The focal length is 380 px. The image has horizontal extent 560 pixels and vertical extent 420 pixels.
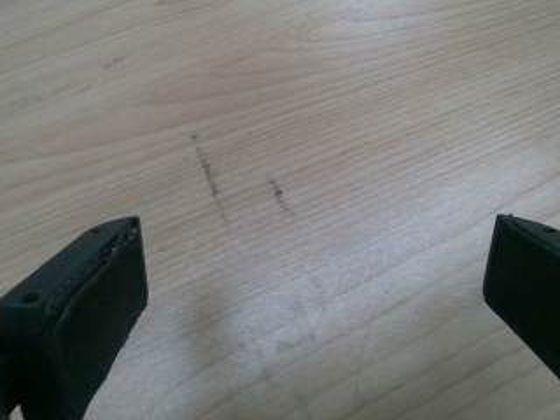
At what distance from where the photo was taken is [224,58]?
16.5 centimetres

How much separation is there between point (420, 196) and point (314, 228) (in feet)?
0.13

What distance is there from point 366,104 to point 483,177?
0.05 meters

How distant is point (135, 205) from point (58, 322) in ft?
0.28

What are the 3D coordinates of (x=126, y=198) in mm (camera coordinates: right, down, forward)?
(-58, -4, 141)

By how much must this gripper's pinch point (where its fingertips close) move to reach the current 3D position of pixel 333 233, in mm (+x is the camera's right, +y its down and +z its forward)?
(11, 1, 17)

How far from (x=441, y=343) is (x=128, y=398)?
0.10 metres

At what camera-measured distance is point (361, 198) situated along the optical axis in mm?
135

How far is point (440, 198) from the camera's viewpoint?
0.436 feet

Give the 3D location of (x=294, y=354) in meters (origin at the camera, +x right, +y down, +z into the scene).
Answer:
(0.004, 0.044, 0.116)

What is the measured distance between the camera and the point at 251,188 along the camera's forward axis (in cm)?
14.0

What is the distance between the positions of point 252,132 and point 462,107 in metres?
0.08

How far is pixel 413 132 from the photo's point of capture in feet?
0.47

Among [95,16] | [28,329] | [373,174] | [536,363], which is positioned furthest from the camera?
[95,16]

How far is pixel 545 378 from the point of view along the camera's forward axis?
0.357 ft

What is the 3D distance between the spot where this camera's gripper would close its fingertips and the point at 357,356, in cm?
4.0

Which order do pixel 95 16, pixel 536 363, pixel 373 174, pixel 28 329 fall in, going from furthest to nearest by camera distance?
pixel 95 16 > pixel 373 174 > pixel 536 363 > pixel 28 329

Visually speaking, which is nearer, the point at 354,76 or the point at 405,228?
the point at 405,228

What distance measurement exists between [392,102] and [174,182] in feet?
0.30

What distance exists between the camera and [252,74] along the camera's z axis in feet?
0.53

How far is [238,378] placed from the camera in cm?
11.4

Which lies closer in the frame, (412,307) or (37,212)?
(412,307)

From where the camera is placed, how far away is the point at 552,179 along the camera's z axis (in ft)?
0.44

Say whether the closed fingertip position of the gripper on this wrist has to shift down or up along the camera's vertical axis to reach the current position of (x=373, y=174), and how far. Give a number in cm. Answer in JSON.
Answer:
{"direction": "up", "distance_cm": 2.1}

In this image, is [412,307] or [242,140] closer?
[412,307]

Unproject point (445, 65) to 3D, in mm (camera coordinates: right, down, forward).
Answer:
(67, -59, 155)

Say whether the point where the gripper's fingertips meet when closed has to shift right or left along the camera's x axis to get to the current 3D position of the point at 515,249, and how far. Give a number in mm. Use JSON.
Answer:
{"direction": "right", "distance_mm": 45}
